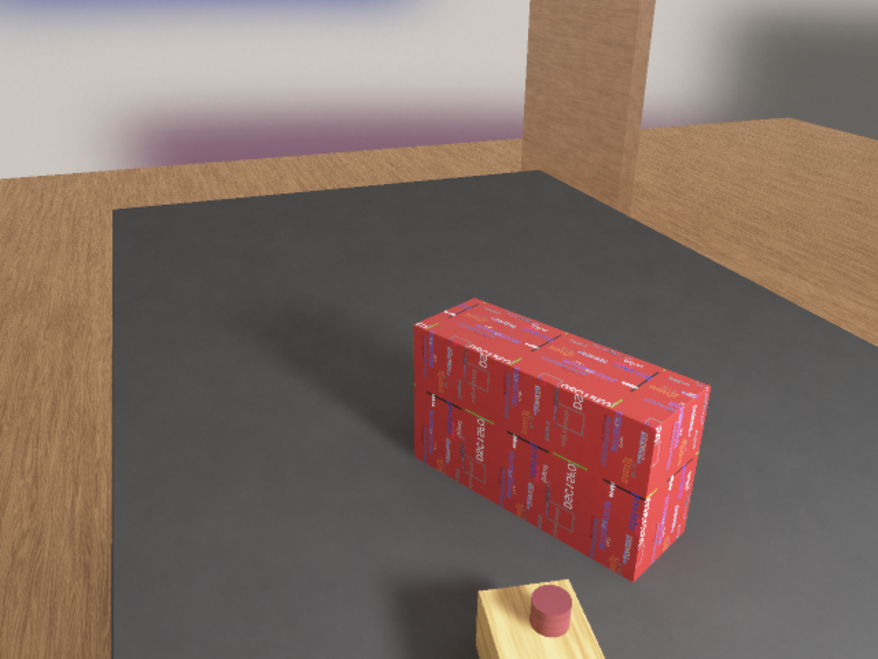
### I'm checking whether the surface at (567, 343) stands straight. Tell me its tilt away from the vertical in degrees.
90

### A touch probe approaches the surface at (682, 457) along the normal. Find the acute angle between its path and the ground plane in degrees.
0

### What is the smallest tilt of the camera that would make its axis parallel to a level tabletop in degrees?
26

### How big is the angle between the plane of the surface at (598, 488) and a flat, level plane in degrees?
90

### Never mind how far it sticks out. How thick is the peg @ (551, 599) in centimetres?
2

